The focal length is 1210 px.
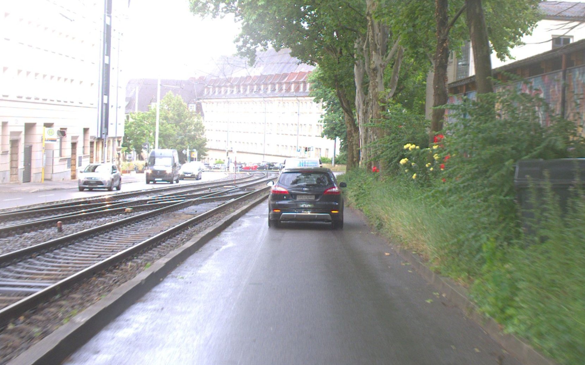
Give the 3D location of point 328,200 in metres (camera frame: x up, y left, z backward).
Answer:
(-0.42, -0.84, -28.02)

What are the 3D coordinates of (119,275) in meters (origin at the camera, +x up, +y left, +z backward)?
(-1.32, 2.47, -17.30)

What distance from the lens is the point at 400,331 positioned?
1201cm

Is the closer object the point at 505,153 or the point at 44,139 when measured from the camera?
the point at 505,153

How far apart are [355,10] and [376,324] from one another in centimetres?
3931

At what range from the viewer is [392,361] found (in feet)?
34.2

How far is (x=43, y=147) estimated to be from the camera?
7235 centimetres

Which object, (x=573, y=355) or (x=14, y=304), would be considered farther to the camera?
(x=14, y=304)

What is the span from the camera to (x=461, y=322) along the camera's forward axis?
13.0m

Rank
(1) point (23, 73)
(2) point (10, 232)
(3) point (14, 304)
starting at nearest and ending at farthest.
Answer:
1. (3) point (14, 304)
2. (2) point (10, 232)
3. (1) point (23, 73)

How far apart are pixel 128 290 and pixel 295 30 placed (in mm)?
58976

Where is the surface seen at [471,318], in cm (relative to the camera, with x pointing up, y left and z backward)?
(-142, -186, -1262)

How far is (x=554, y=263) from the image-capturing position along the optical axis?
1118 centimetres

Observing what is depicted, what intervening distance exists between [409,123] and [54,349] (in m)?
20.7

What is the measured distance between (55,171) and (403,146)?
149 ft

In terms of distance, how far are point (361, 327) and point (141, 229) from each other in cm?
1571

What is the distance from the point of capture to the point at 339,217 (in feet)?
92.0

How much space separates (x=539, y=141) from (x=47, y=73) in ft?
198

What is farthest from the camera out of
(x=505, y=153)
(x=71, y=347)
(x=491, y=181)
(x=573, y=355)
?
(x=491, y=181)

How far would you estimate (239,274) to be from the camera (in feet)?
57.9

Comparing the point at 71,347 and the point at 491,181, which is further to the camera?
the point at 491,181

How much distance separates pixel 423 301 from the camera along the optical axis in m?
14.7

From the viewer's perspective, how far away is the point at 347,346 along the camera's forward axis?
11.2m
